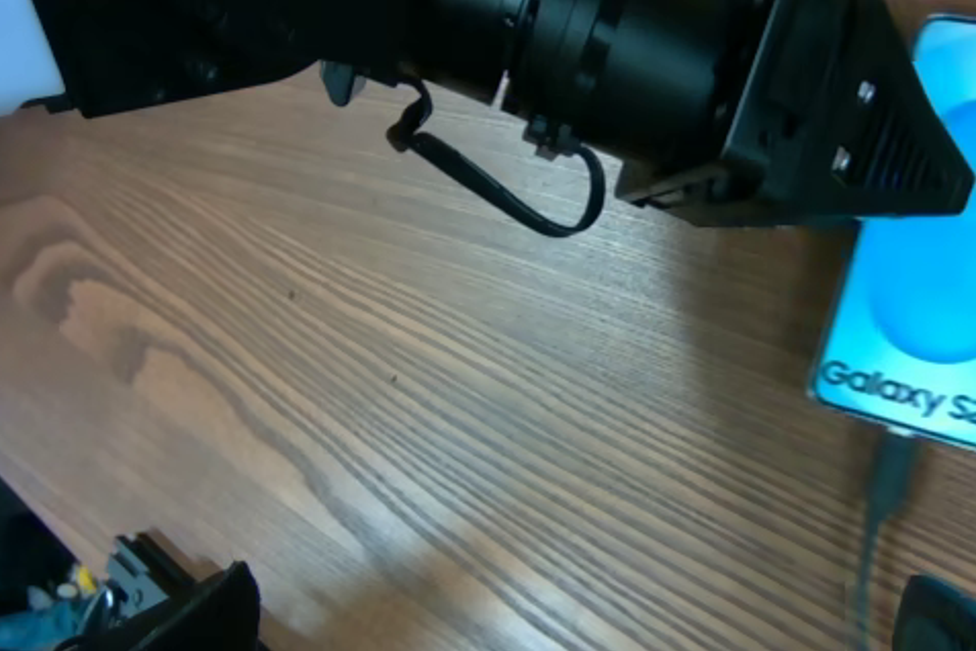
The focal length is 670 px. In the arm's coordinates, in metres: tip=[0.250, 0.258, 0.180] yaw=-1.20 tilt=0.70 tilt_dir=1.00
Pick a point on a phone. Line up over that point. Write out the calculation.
Phone: pixel (958, 279)
Spot straight below the gripper: (791, 501)
Gap right in the image: about 0.063 m
Gap up in the image: about 0.083 m
Image right, in the arm's axes = (cos(yaw), sin(yaw)) = (cos(-1.20), sin(-1.20)) = (0.362, -0.932)
Image up, in the arm's axes = (-sin(yaw), cos(yaw)) = (0.932, 0.362)
Move = gap right * image right + gap up * image up = 0.063 * (0.362, -0.932) + 0.083 * (0.932, 0.362) = (0.100, -0.029) m
New position = tip + move = (0.250, 0.258) + (0.100, -0.029) = (0.350, 0.229) m
Length of the move = sqrt(0.100^2 + (-0.029)^2) = 0.104 m
Lined up before the move (within 0.02 m)? 0.104 >= 0.02, so no
